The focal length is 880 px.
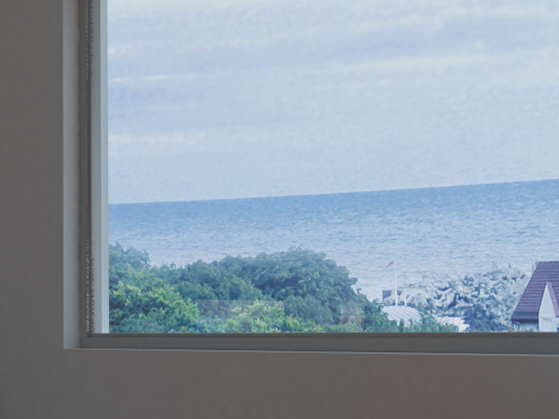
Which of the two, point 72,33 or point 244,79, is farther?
point 72,33

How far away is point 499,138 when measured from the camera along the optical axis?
9.90 ft

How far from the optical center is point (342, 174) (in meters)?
3.35

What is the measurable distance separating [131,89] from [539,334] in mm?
2134

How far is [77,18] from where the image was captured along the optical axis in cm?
426

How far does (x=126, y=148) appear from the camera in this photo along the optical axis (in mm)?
4031

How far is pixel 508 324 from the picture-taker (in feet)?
9.64

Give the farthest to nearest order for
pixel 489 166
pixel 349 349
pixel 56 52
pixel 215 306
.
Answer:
pixel 56 52 → pixel 215 306 → pixel 349 349 → pixel 489 166

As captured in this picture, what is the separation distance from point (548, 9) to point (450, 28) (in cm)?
33

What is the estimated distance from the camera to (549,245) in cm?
289

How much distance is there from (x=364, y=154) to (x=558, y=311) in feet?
2.93

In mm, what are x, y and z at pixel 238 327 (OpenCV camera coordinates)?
(-165, 479, 3566)

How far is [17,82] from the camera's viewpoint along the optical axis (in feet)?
14.2

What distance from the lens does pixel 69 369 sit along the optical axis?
12.9 ft

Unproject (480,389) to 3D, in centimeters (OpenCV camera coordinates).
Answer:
(63, 57, 283)

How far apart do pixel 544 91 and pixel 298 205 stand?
99cm

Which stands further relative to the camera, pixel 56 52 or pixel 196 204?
pixel 56 52

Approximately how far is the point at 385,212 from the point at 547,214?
57 centimetres

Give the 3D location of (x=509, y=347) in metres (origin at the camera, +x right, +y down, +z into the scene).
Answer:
(0.74, 0.45, 2.90)

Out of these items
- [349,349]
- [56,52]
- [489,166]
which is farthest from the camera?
[56,52]

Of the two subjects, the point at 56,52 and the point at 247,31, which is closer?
the point at 247,31

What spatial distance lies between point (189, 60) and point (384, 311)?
4.71 feet

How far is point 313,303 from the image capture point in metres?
3.37
